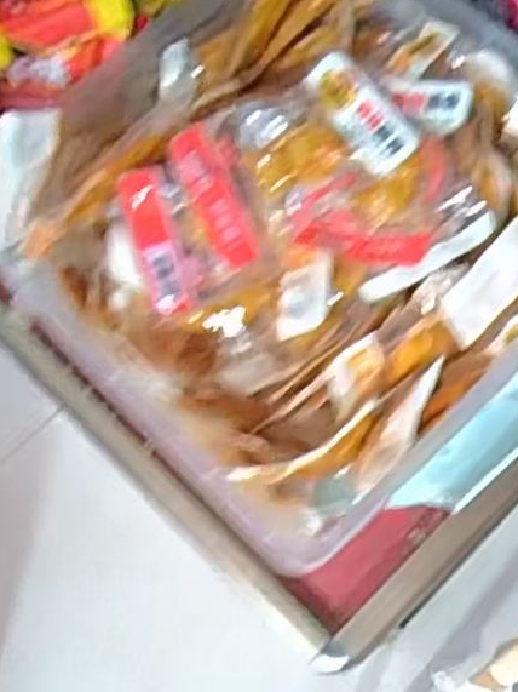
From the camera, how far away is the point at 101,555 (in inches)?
54.62

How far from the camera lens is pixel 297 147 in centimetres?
46.5

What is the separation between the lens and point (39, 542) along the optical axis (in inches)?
54.57

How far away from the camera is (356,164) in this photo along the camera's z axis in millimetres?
464

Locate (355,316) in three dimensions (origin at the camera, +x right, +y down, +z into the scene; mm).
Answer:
(57, -16, 482)

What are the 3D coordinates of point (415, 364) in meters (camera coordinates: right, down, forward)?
(0.089, 0.011, 0.460)

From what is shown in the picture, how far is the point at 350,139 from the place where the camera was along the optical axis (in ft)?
1.530

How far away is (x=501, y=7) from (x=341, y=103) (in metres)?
0.140

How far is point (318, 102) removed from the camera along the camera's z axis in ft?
1.570

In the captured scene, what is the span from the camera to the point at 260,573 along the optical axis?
0.530 metres

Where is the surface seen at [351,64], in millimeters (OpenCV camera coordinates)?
(54, -155, 477)

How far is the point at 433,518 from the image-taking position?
548 mm

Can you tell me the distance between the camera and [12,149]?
17.78 inches
